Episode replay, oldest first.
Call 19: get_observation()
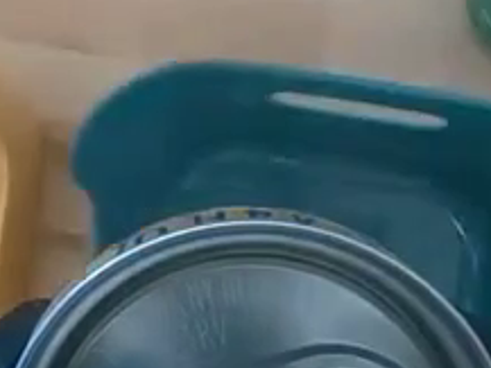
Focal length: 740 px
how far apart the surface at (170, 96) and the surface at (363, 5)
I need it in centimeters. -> 13.7 centimeters
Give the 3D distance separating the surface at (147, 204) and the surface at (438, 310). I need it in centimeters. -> 24.2 centimeters
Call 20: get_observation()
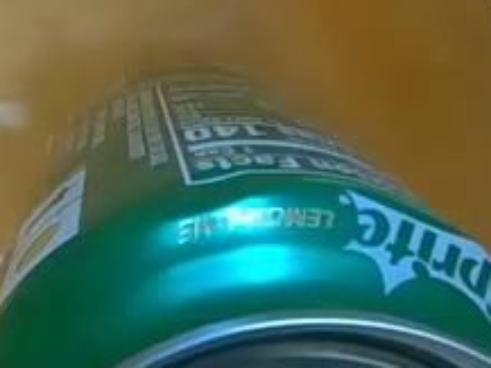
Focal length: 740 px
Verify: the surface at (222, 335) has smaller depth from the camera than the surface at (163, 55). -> yes
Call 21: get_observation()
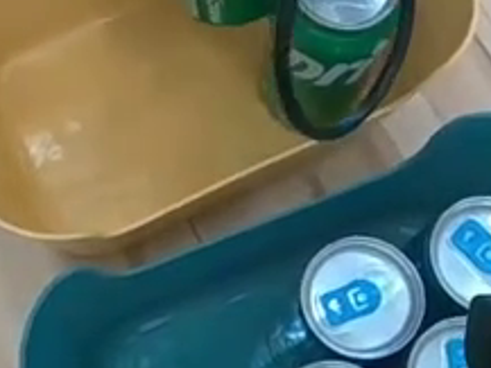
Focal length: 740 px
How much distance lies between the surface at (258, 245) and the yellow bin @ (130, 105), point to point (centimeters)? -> 13.8 centimeters
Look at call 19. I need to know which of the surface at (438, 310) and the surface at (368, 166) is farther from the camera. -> the surface at (368, 166)
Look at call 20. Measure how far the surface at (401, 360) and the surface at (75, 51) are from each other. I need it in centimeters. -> 14.5 centimeters
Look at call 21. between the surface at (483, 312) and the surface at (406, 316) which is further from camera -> the surface at (406, 316)
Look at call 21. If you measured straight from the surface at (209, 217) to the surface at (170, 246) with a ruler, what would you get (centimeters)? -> 3.0 centimeters
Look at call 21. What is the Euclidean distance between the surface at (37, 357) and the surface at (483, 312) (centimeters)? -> 25.9 centimeters
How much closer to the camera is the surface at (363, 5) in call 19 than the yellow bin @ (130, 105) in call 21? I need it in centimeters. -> 12.6 centimeters
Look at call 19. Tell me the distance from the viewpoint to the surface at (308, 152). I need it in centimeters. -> 32.8 centimeters
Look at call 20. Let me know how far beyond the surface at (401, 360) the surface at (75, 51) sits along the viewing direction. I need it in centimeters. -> 12.3 centimeters
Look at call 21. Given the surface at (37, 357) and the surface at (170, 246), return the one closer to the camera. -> the surface at (37, 357)
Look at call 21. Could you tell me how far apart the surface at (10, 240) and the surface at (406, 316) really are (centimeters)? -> 25.1 centimeters
